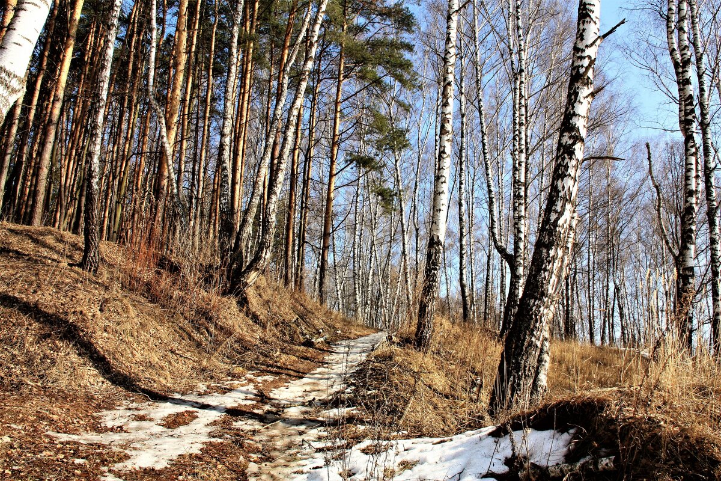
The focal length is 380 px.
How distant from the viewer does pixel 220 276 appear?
275 inches

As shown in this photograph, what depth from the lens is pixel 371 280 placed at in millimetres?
19797

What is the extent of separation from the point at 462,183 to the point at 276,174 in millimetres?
6952

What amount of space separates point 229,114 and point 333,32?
5394 millimetres

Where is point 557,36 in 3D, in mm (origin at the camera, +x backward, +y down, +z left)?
(-12180, -6553, -6340)

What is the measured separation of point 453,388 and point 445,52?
535 centimetres

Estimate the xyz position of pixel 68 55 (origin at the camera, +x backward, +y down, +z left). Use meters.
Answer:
(-8.33, -4.08, 6.43)

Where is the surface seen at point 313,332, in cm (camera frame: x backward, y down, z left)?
(-852, 208, 105)

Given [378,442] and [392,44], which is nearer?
[378,442]

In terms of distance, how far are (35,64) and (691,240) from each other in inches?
622

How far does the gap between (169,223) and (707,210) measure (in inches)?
387

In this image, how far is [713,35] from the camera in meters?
8.85

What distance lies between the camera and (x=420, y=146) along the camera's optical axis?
16.8m

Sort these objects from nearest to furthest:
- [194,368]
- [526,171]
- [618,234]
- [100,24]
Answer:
[194,368] → [526,171] → [100,24] → [618,234]

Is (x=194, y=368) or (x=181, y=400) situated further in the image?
(x=194, y=368)

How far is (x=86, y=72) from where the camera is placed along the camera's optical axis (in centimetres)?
1125

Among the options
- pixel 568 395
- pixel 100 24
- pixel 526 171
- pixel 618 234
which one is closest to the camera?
pixel 568 395

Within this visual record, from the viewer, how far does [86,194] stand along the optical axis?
204 inches

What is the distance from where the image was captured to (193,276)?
6148 millimetres

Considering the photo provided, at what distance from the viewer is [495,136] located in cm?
1599

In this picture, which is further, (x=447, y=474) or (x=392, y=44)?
(x=392, y=44)

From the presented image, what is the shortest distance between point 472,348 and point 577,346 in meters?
6.34

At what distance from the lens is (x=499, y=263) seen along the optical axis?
74.6ft
